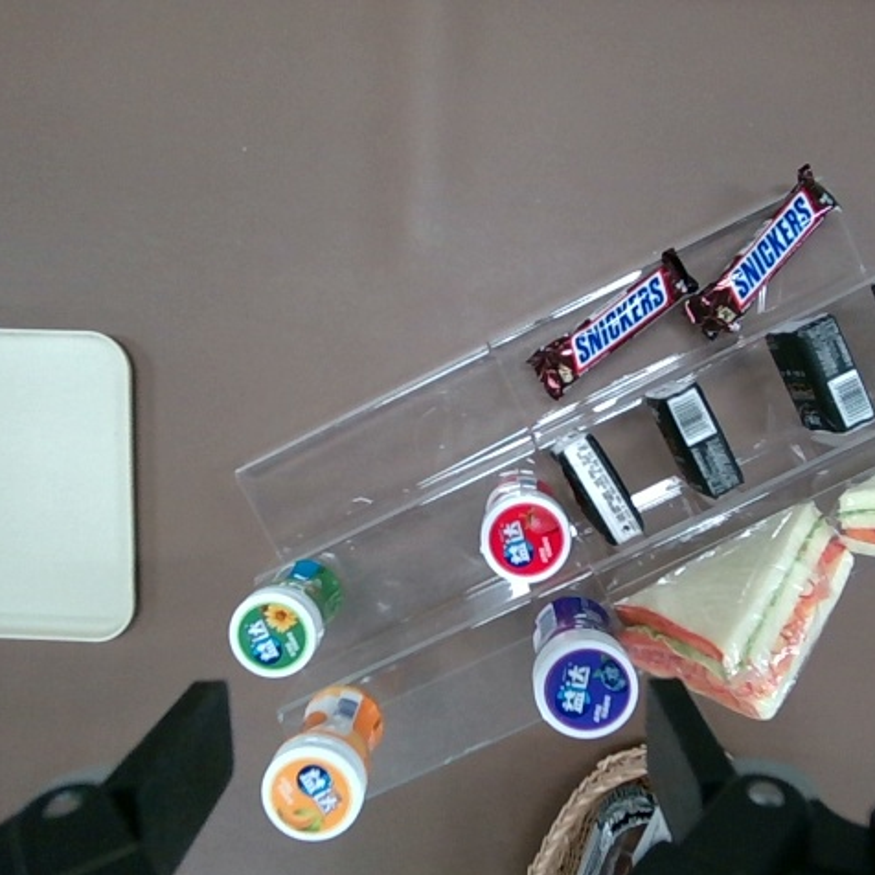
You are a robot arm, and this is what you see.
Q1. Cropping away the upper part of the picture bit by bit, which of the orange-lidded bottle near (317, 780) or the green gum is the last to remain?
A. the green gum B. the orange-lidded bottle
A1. B

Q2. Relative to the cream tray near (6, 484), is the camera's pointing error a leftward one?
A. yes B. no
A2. B

